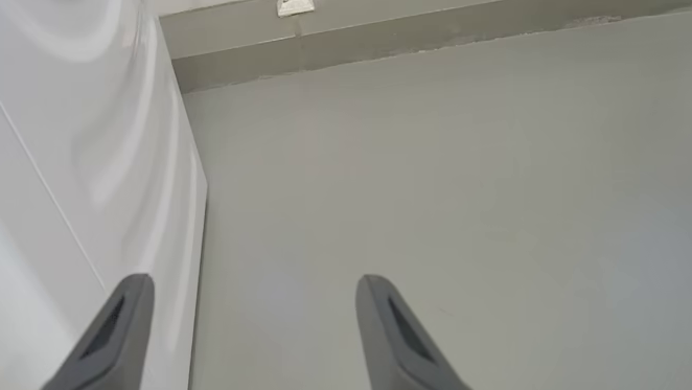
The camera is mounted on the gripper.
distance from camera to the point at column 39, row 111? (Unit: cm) 27.8 cm from the camera.
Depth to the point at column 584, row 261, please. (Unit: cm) Its depth is about 64.5 cm.
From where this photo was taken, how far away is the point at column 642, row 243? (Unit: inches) The camera is 26.2 in from the point at column 642, row 243.
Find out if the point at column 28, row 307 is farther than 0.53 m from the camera no
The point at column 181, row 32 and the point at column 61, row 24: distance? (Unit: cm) Looks like 88.6 cm.
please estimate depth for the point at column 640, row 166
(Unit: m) About 0.775 m from the camera.
